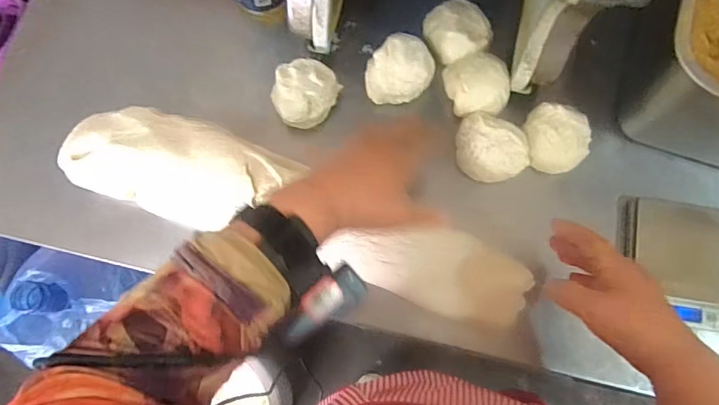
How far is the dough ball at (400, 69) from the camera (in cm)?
52.1
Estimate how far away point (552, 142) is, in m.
0.490
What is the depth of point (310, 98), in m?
0.500
